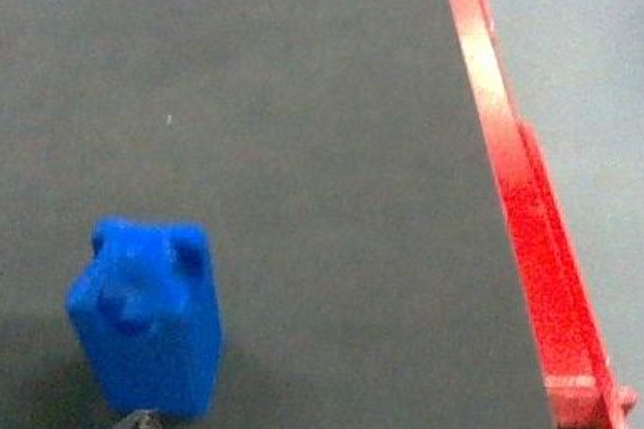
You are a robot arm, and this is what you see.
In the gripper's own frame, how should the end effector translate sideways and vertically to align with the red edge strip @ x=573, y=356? right 91 mm; down 149 mm
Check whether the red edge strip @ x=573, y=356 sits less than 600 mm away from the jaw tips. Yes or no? yes
